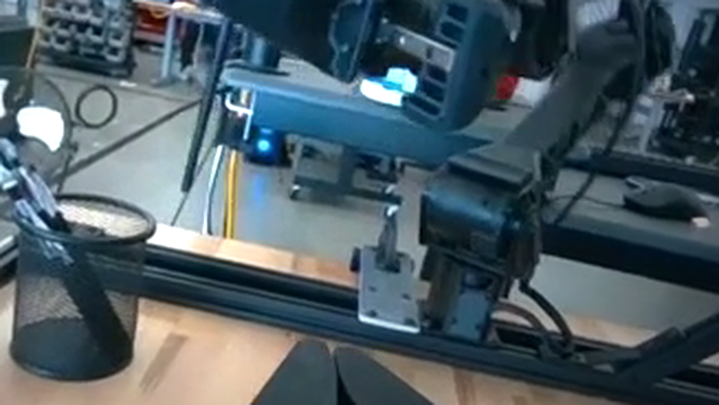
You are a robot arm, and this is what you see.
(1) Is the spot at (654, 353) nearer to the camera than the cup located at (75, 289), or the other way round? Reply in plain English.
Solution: Should be the cup located at (75, 289).
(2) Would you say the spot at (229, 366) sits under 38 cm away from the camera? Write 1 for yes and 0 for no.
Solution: 0
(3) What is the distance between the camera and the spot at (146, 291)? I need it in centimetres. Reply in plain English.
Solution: About 55.9 cm.
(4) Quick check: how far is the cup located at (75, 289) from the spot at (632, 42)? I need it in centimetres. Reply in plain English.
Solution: Straight line: 49.4 cm.
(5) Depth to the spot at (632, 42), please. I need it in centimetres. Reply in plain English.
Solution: I'd say 64.0 cm.
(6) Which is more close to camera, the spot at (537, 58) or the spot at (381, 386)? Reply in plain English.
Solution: The spot at (381, 386) is nearer the lens.
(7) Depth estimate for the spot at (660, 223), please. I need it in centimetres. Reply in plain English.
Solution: Roughly 93.4 cm.
